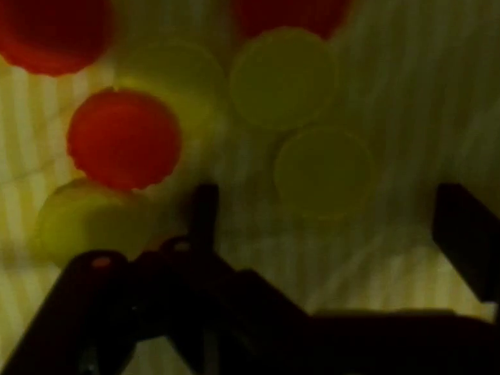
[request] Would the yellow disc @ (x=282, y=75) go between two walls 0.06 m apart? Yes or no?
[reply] Yes.
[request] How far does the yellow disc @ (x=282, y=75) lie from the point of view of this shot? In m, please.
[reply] It's roughly 0.129 m from the lens.
